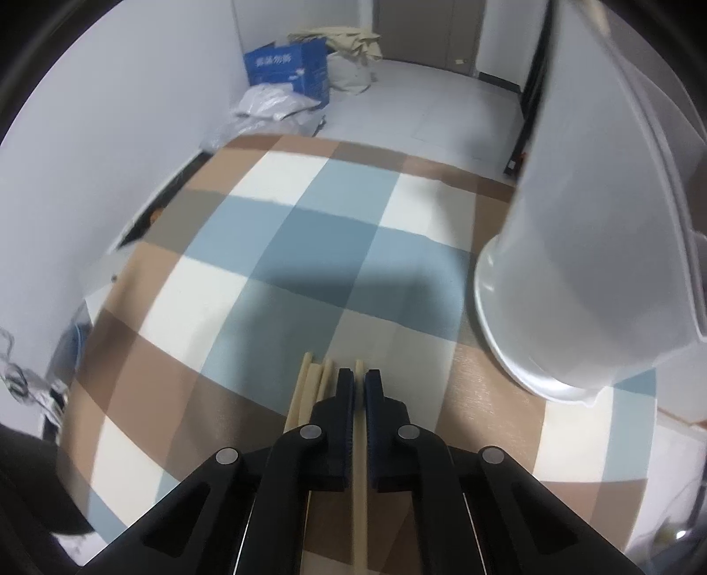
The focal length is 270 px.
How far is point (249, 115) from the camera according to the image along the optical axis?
78.0cm

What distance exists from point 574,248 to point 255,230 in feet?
0.547

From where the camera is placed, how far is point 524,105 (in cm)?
112.7

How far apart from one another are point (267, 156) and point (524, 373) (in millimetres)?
239

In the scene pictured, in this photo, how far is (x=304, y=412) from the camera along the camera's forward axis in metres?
0.110

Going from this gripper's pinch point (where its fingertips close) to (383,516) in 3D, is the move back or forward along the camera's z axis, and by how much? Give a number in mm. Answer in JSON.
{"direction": "back", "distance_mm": 37}

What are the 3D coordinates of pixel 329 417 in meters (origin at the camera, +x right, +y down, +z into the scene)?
(-0.010, 0.037, 0.085)

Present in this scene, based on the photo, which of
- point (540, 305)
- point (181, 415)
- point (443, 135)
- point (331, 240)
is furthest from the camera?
point (443, 135)

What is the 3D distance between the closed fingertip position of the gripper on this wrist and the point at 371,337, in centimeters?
2.2

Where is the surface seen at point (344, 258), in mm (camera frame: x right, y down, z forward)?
(-9, -27, 150)

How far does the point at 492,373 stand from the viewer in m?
0.121

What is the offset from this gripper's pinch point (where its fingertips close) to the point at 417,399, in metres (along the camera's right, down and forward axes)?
(0.025, 0.006, -0.012)

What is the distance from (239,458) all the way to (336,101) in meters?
1.425

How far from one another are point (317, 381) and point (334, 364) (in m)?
0.012

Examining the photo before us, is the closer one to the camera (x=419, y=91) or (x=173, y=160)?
(x=173, y=160)

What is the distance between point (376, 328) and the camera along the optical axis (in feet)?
0.434

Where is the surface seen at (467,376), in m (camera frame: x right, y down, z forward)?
(0.051, 0.034, 0.121)

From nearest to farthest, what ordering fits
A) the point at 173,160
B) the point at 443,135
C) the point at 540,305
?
the point at 540,305 < the point at 173,160 < the point at 443,135

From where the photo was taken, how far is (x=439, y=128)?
92.4 cm

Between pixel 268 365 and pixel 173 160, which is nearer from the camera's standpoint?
pixel 268 365

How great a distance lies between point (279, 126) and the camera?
2.410 feet

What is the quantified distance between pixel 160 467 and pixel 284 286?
12.5cm

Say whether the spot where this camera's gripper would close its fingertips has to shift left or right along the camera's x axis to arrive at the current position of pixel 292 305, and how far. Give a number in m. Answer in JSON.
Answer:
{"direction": "left", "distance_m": 0.036}

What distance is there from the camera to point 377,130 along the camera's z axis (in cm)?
89.8

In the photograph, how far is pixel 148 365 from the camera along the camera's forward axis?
119 millimetres

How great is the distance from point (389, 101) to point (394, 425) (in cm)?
141.7

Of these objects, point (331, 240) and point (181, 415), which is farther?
point (331, 240)
